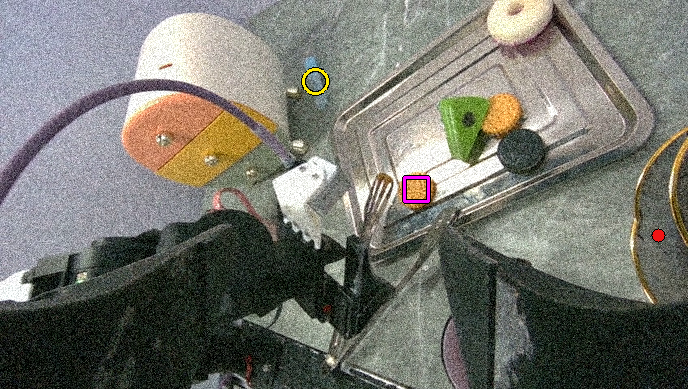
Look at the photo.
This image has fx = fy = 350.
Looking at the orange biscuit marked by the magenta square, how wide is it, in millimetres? I'd say 48 millimetres.
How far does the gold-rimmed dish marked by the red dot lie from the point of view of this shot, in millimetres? Maybe 291 millimetres.
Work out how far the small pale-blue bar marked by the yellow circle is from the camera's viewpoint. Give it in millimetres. 632 millimetres, roughly.
